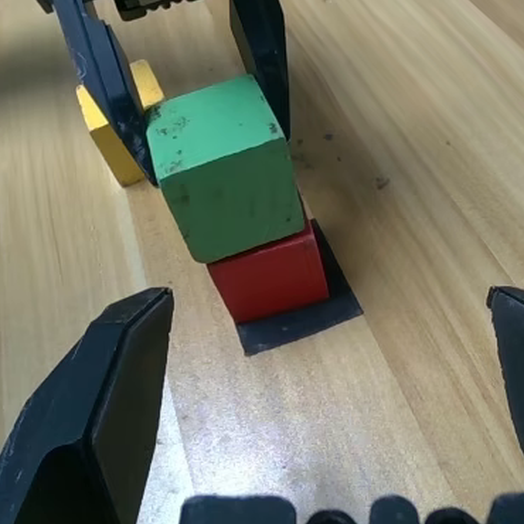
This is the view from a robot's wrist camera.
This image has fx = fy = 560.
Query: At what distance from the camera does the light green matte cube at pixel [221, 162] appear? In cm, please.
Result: Its depth is about 16.8 centimeters.
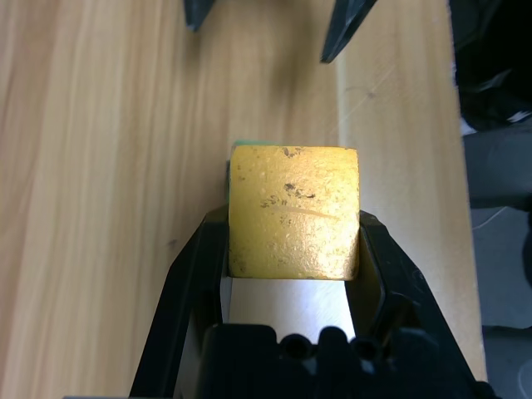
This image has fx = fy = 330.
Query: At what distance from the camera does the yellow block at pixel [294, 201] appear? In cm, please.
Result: Its depth is about 9.8 centimeters.
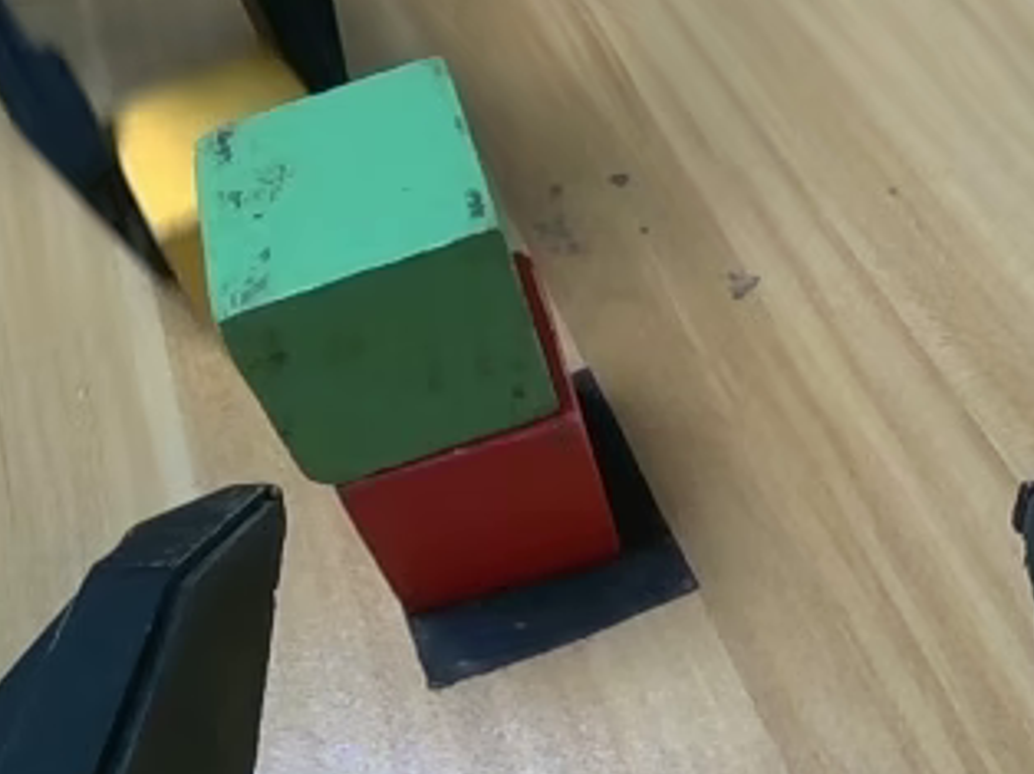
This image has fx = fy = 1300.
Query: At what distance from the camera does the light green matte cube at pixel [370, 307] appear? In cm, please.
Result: Its depth is about 17.5 centimeters.
